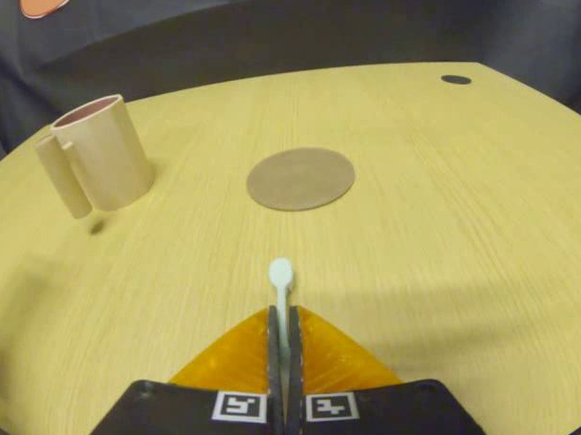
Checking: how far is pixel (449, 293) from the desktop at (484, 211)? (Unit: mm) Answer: A string stretched from pixel (449, 293) to the desktop at (484, 211) would measure 88mm.
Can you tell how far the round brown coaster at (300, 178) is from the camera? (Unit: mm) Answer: The round brown coaster at (300, 178) has a depth from the camera of 262mm.
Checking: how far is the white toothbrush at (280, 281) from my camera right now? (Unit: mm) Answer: The depth of the white toothbrush at (280, 281) is 169mm.
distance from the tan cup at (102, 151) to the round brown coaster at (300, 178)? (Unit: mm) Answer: Going straight from the tan cup at (102, 151) to the round brown coaster at (300, 178) covers 179mm.
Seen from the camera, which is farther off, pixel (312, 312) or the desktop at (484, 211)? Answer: Of pixel (312, 312) and the desktop at (484, 211), the one farther from the camera is the desktop at (484, 211).
